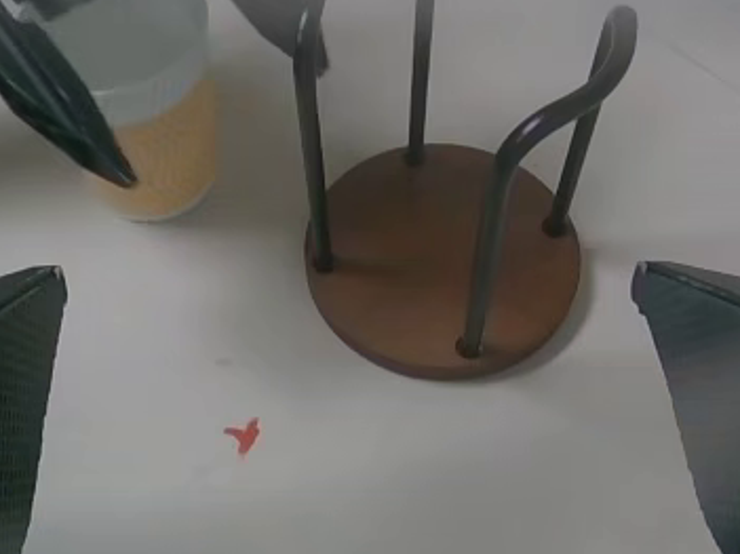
Prompt: Which is nearer to the camera, would you say: pixel x=688, y=60 or pixel x=517, y=268? Use a full sentence.
Response: Of pixel x=688, y=60 and pixel x=517, y=268, the lower depth value goes to pixel x=517, y=268.

Prompt: Report the depth value at pixel x=173, y=272. Use a full sentence.
Response: Seen from the camera, pixel x=173, y=272 lies at a depth of 12.1 inches.

Prompt: Measure how far the cup at x=152, y=110 and pixel x=173, y=272 are from each other. Use a full sentence.
Response: As the crow flies, the cup at x=152, y=110 to pixel x=173, y=272 is 2.5 inches.

Prompt: Is pixel x=462, y=161 at a shallower depth than the cup at x=152, y=110?
Response: no

Prompt: please estimate depth for pixel x=180, y=386
Use a full sentence.
Response: Pixel x=180, y=386 is at a depth of 11.2 inches.

